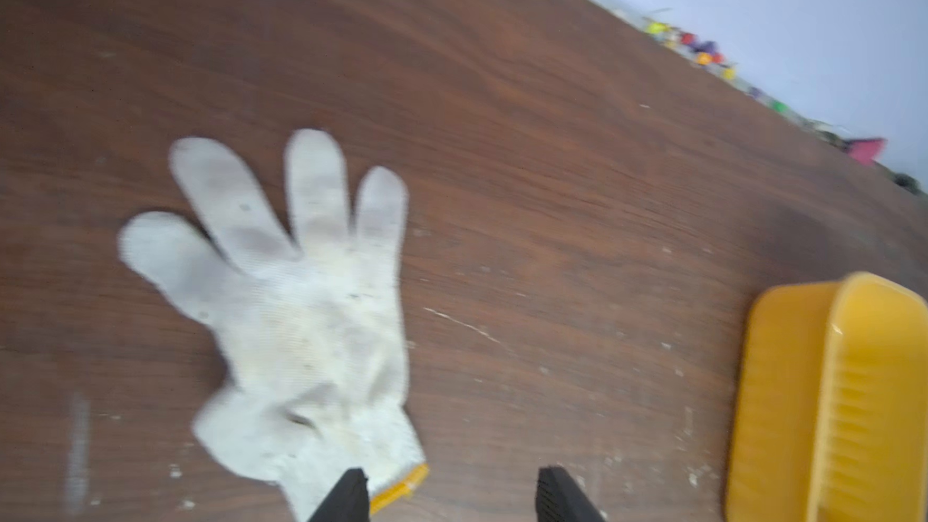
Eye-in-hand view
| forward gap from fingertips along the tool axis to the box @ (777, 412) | 14.8 centimeters |
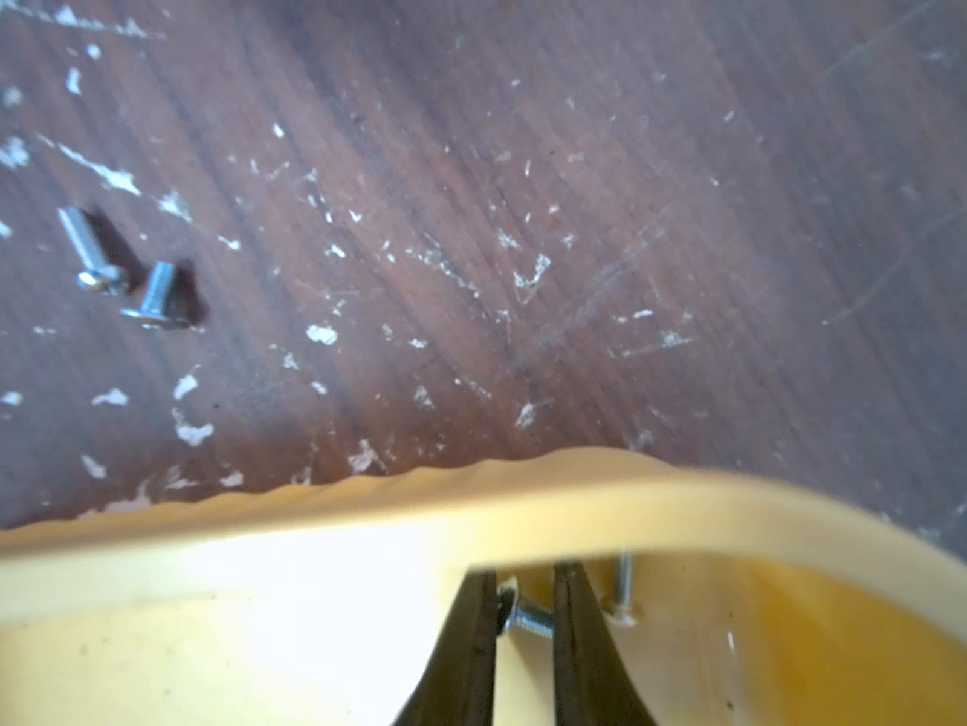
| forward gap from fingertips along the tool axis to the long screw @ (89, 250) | 3.8 centimeters |
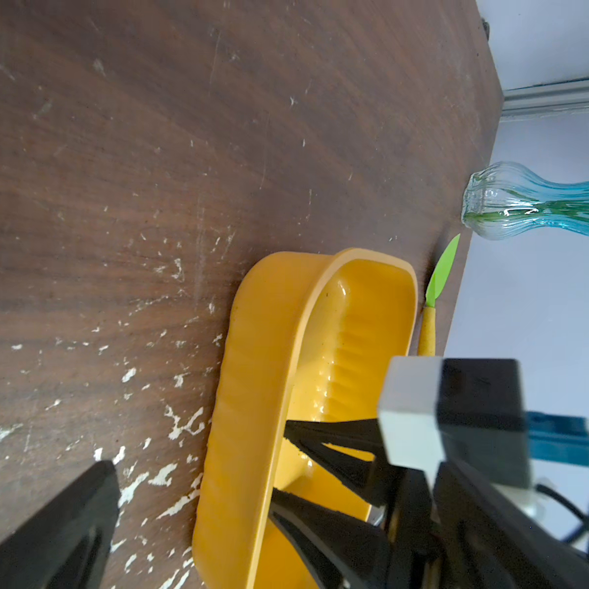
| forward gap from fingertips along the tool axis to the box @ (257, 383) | 7.1 centimeters |
